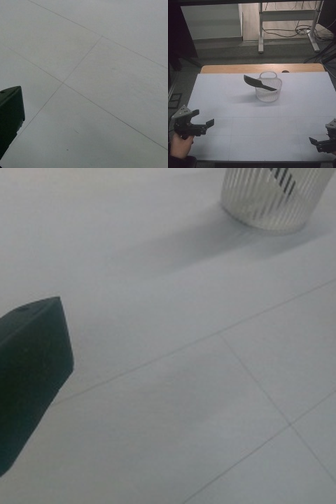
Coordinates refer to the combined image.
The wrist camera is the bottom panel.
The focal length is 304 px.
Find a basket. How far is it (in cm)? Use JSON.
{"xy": [273, 193], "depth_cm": 31.9}
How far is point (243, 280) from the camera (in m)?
0.30
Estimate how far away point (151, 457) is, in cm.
18.8
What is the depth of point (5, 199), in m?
0.31
